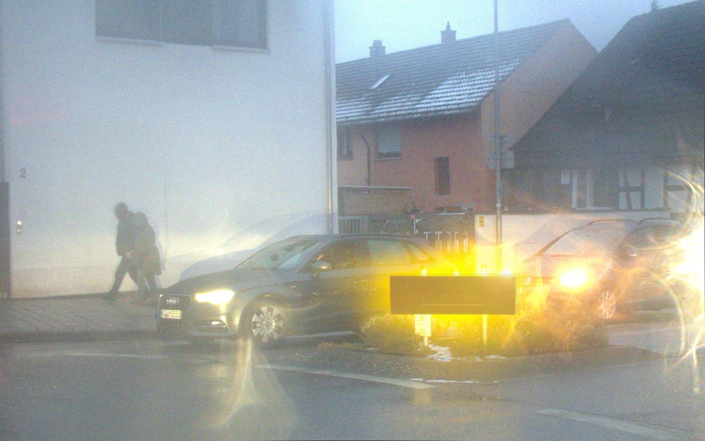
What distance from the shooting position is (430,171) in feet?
168

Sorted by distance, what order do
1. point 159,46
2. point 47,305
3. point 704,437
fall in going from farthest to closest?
point 159,46, point 47,305, point 704,437

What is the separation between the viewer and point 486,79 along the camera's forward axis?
50.2 meters

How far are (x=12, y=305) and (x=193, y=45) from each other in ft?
19.5

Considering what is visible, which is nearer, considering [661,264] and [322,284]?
[322,284]

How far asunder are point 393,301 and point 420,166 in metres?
38.7

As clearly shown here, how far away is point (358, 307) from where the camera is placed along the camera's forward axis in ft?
43.0

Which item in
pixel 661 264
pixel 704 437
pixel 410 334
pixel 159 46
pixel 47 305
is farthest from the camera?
pixel 159 46

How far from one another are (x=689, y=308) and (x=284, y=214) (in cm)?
860

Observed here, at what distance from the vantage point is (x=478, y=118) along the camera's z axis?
158 feet

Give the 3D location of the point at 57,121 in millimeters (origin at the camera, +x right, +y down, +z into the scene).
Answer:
(-5090, -1635, 21893)

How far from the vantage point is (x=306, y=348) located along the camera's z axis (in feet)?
50.3

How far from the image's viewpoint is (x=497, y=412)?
9.97 meters

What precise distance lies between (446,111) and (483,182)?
129 inches

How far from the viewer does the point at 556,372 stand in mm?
12535

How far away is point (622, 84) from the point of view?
43.9 metres

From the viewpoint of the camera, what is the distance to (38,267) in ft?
71.1

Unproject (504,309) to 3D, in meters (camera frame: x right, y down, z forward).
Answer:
(1.62, 0.98, 13.19)

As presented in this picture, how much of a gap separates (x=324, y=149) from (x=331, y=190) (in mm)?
841

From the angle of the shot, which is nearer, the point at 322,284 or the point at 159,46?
the point at 322,284

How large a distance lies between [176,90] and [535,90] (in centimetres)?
2725

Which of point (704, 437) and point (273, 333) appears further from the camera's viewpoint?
point (273, 333)

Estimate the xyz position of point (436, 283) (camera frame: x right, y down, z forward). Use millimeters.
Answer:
(899, 693, 13064)
